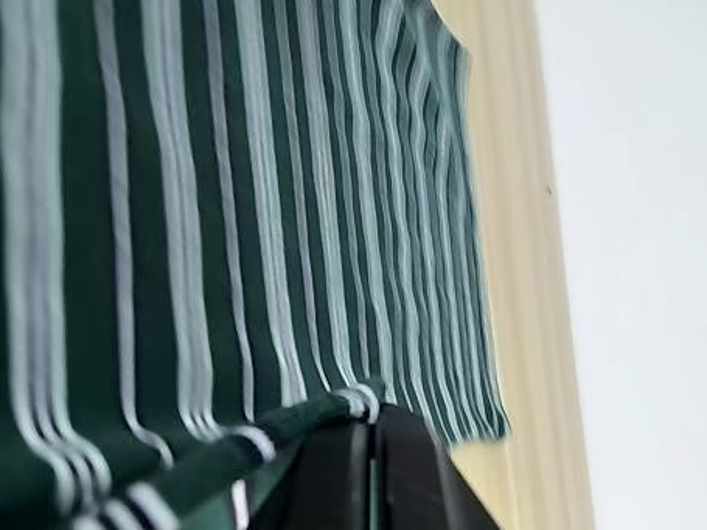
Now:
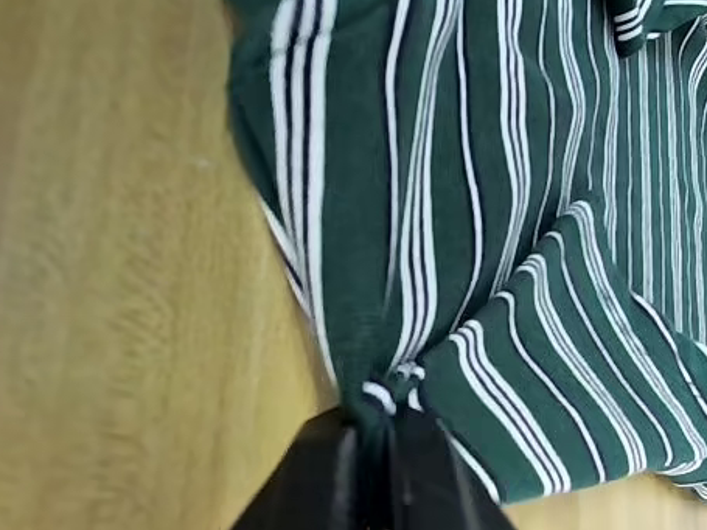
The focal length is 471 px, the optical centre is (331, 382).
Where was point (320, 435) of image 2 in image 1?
on the gripper
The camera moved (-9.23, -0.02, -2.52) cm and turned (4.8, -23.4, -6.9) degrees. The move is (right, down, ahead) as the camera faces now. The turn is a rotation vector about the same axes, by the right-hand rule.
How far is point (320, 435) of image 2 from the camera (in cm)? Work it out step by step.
Same point in image 1: it moves with the camera, so can't triangulate
Estimated depth ≈ 8.0 cm
